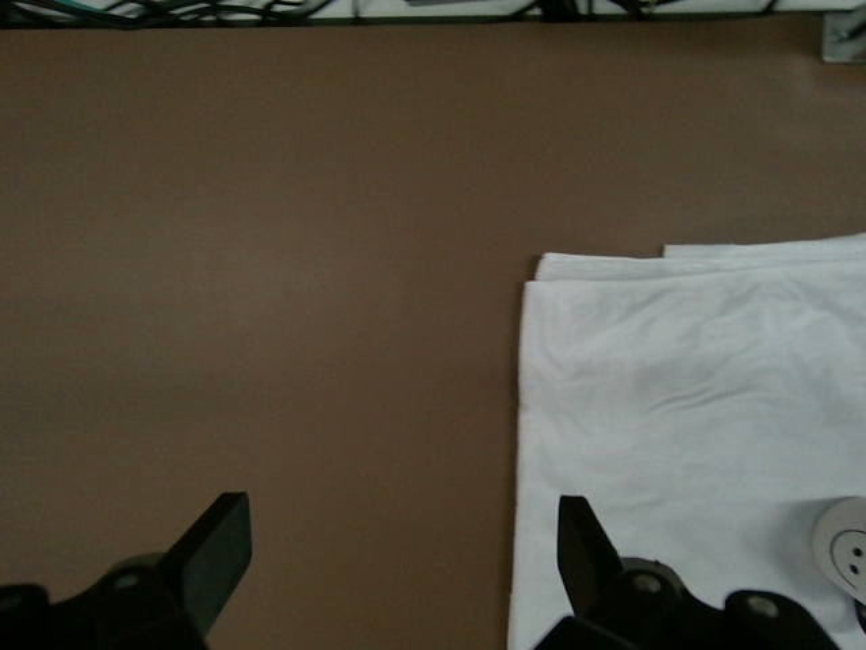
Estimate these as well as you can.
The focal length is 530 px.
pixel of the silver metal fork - no silver metal fork visible
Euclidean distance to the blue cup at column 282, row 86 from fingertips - no blue cup in view
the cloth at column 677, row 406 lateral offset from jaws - right 23.5 centimeters
